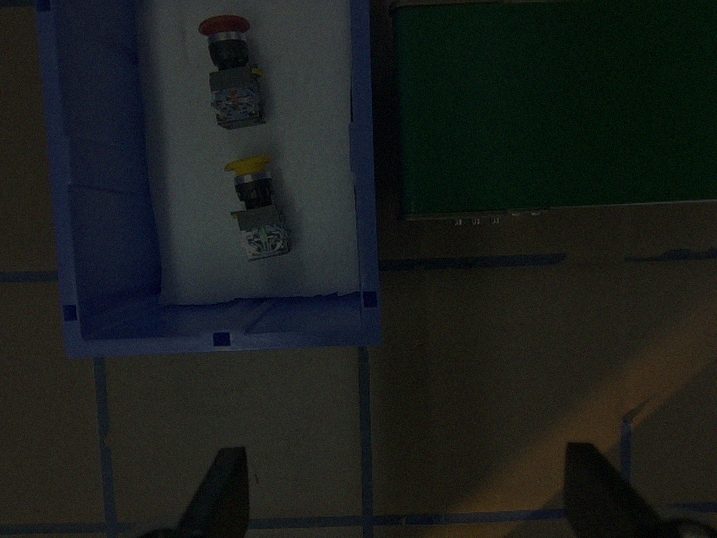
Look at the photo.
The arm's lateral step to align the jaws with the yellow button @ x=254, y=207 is 9.9 cm left.
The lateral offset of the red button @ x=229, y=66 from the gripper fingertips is 11.7 cm left.
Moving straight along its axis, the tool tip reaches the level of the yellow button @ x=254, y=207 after 26.0 cm.
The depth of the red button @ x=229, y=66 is 40.0 cm.
